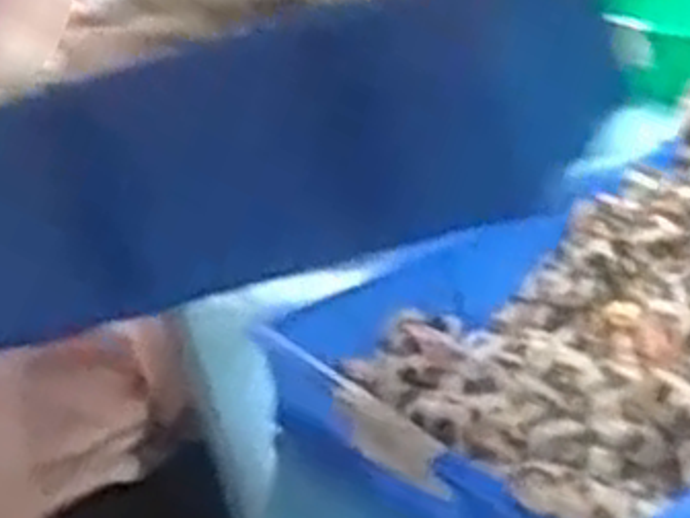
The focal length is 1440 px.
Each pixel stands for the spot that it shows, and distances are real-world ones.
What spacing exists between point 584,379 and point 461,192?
0.639ft

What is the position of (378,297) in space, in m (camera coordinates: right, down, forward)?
(0.026, 0.028, 1.066)

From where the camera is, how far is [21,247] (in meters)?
0.687

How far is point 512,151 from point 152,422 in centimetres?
60.8

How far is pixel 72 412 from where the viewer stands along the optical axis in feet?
3.816

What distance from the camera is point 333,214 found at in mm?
731

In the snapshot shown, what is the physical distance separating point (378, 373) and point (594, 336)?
15.7 centimetres

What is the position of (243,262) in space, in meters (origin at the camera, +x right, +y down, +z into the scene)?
(-0.049, 0.002, 0.719)

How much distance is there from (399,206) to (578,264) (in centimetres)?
34.3

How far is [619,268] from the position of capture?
1.041 metres

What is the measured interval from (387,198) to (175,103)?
132 mm

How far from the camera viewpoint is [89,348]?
3.955 feet

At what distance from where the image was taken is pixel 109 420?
3.923ft

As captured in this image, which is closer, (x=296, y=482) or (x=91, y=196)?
(x=91, y=196)

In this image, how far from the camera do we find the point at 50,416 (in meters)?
1.150

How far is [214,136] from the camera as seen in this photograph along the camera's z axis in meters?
0.668

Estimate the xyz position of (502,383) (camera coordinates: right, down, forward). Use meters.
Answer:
(0.099, 0.078, 0.903)

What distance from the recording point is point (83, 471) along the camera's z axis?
118.1 centimetres

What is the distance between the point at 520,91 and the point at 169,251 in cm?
19.3
